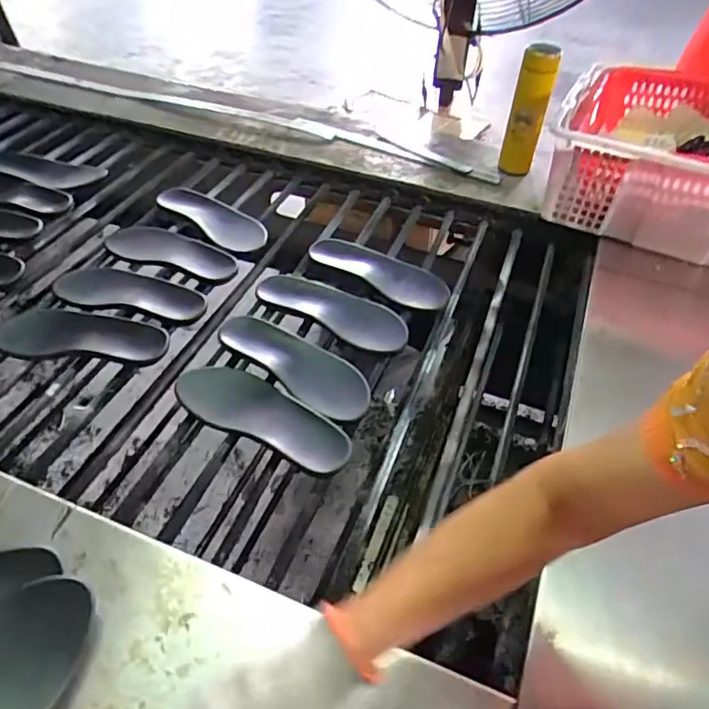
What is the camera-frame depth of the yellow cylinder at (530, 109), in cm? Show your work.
Edges: (546, 42), (511, 176)
Real size across the line of sight ≈ 25.1 cm
Size in the image = √((546 − 511)² + (176 − 42)²) = 138 px
Focal length ≈ 550 px
Distance from the camera = focal length × real size / size in the image = 550 × 25.1 / 138 = 100.0 cm
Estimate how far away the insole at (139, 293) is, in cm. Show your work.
Edges: (56, 280), (207, 308)
Real size across the line of sight ≈ 24.2 cm
Size in the image = √((207 − 56)² + (308 − 280)²) = 154 px
Distance from the camera = focal length × real size / size in the image = 550 × 24.2 / 154 = 86.4 cm
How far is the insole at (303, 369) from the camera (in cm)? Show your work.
Edges: (224, 322), (368, 408)
Real size across the line of sight ≈ 23.2 cm
Size in the image = √((368 − 224)² + (408 − 322)²) = 168 px
Distance from the camera = focal length × real size / size in the image = 550 × 23.2 / 168 = 76.0 cm
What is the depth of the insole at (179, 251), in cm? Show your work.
Edges: (107, 237), (237, 271)
Real size across the line of sight ≈ 23.3 cm
Size in the image = √((237 − 107)² + (271 − 237)²) = 134 px
Distance from the camera = focal length × real size / size in the image = 550 × 23.3 / 134 = 95.6 cm
